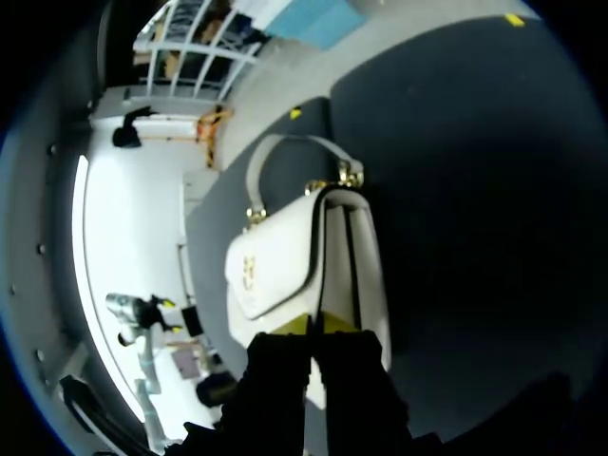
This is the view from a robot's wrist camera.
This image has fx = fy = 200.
In this image, pixel 162,162 is behind pixel 286,65 by roughly 83 centimeters.
From where the picture was taken, pixel 350,260 is about 13 centimeters away.
The distance between the lens and pixel 369,175 is 15 centimeters.
Measured from the camera, pixel 171,109 is 222 centimeters away.
